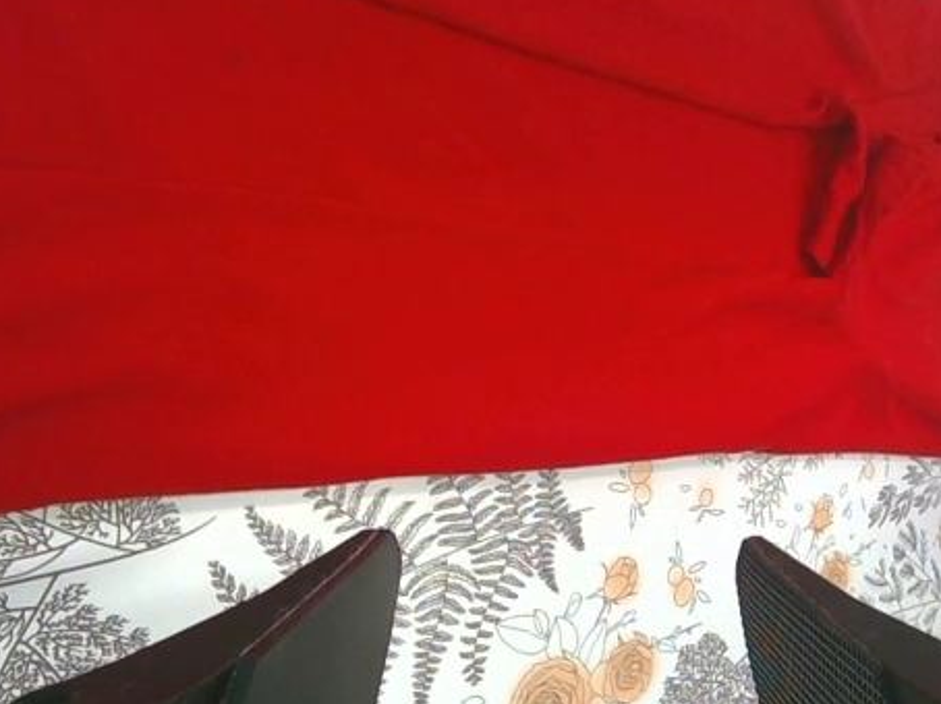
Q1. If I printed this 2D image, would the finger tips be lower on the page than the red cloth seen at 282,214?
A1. Yes

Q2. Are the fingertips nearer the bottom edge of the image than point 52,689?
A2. No

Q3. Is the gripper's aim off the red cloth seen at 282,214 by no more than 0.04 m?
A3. No

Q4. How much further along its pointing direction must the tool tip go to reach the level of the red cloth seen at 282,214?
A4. 113 mm

